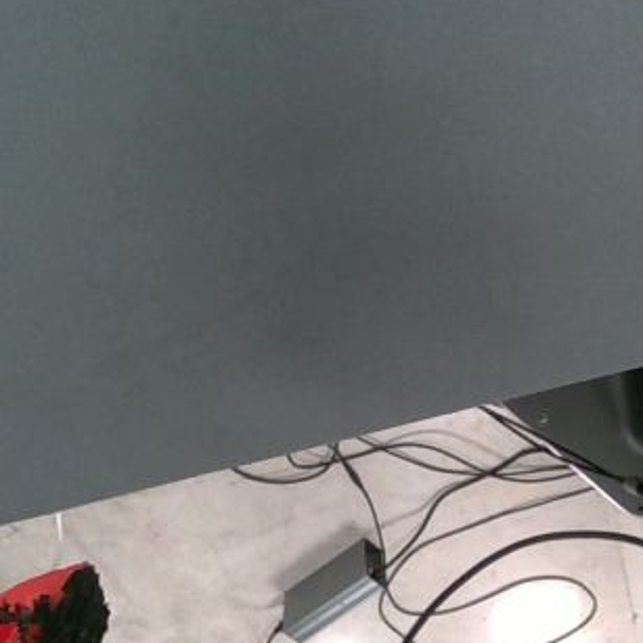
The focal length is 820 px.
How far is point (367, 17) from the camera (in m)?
0.222
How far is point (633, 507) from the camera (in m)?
1.053
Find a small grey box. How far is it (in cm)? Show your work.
Position in the image: (342, 583)
Edge pixels: (283, 624), (379, 557)
Span in pixels = √((379 - 283)² + (624 - 557)²) = 117 px
True span ≈ 22.1 cm
Depth = focal length × true span / span in pixels = 820 × 22.1 / 117 = 154.9 cm
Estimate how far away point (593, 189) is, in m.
0.257
